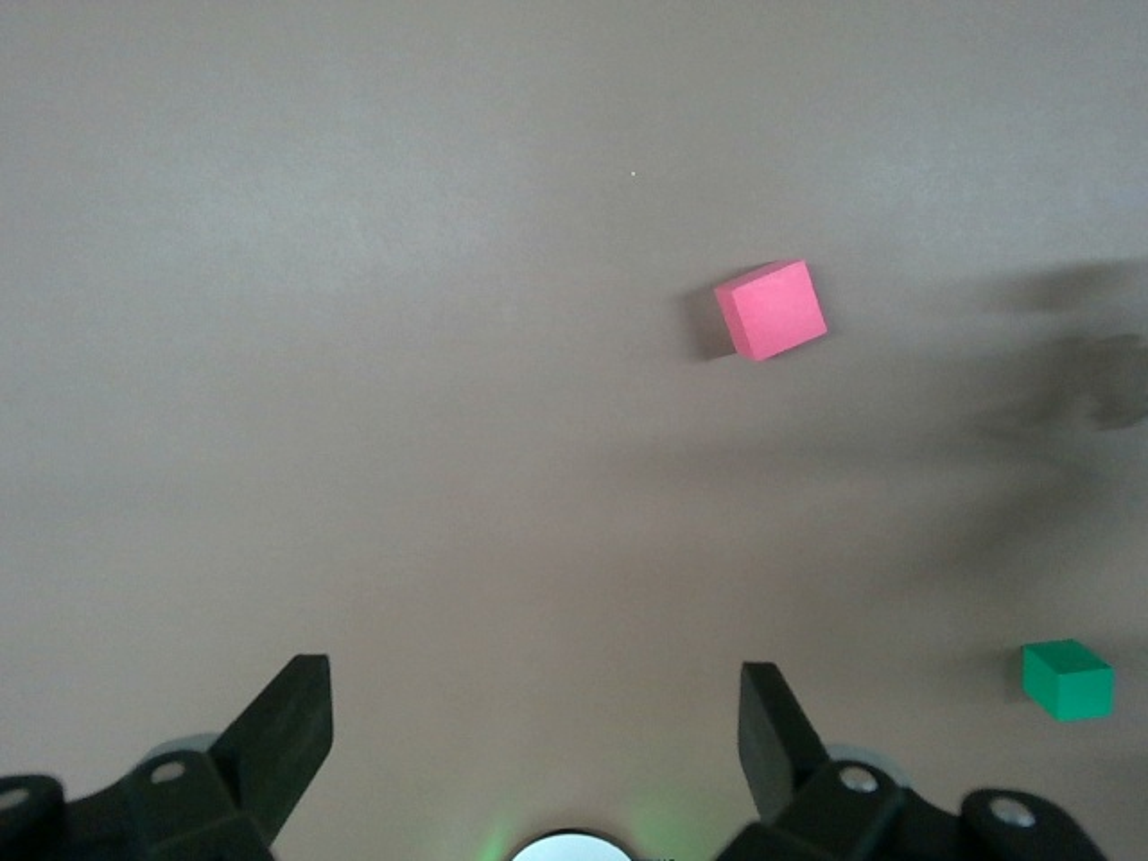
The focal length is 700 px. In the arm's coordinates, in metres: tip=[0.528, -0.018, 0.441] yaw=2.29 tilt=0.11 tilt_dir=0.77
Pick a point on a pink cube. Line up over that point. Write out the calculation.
Pink cube: at (772, 309)
Where the gripper would land: (564, 408)
Gap right in the image ~ 0.162 m
Gap up in the image ~ 0.082 m
Image right, in the arm's axes = (cos(yaw), sin(yaw)) = (cos(2.29), sin(2.29)) = (-0.659, 0.752)
Image up, in the arm's axes = (-sin(yaw), cos(yaw)) = (-0.752, -0.659)
Move = gap right * image right + gap up * image up = 0.162 * (-0.659, 0.752) + 0.082 * (-0.752, -0.659) = (-0.168, 0.068) m
New position = tip + move = (0.528, -0.018) + (-0.168, 0.068) = (0.360, 0.050) m
Length of the move = sqrt((-0.168)**2 + 0.068**2) = 0.181 m
Lined up to begin with (within 0.02 m)? 0.181 >= 0.02, so no
